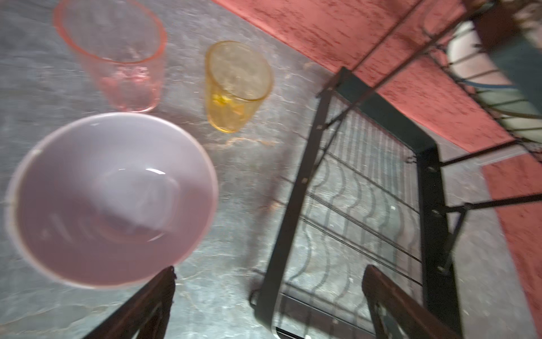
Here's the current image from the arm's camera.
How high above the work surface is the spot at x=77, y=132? 10.6 centimeters
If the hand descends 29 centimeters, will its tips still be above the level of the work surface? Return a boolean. False
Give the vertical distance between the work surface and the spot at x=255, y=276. 0.0 centimeters
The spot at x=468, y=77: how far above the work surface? 20.8 centimeters
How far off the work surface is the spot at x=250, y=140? 0.0 centimeters
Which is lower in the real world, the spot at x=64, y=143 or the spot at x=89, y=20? The spot at x=89, y=20
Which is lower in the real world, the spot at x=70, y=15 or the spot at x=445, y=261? The spot at x=445, y=261
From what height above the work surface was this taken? 25.8 centimeters
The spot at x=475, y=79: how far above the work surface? 21.0 centimeters
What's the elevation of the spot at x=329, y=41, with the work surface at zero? 3.7 centimeters
